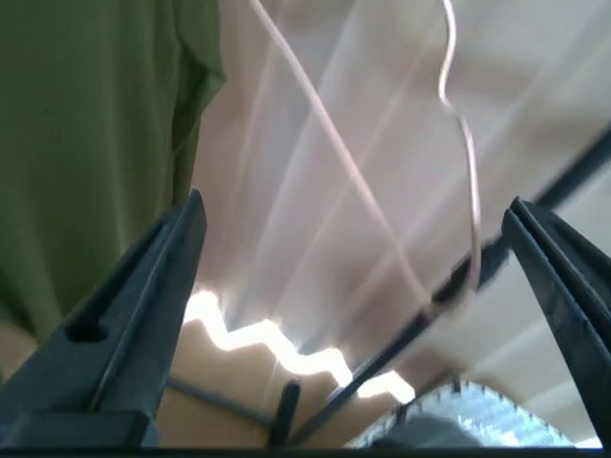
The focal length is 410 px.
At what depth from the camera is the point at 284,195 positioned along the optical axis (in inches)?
26.66

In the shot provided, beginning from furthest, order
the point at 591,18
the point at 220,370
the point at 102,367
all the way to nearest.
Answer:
the point at 220,370 > the point at 591,18 > the point at 102,367

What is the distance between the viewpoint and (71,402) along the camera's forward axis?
0.288ft

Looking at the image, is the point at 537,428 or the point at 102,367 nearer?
the point at 102,367

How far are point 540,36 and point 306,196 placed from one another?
382mm

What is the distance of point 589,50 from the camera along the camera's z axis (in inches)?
17.24

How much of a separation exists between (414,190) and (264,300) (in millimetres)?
458

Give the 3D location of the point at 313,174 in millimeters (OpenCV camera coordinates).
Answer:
(14, -83, 634)

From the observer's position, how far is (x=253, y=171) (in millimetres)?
649

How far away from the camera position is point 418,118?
21.03 inches

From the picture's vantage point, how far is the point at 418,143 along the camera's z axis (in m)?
0.560

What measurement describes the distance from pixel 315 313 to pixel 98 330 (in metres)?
0.837

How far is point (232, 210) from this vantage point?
0.729 metres

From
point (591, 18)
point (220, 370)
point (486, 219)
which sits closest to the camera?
point (591, 18)

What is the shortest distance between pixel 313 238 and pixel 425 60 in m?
0.365

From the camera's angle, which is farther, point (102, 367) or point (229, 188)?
point (229, 188)

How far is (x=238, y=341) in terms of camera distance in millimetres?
1025

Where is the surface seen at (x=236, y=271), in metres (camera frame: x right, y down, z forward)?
(-0.143, 0.089, 0.870)

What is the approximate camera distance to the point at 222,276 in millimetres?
899

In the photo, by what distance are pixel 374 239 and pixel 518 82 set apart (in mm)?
338

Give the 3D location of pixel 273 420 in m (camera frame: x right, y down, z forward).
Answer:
(-0.075, 0.452, 0.971)

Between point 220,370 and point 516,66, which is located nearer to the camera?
point 516,66

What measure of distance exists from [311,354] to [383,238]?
492mm
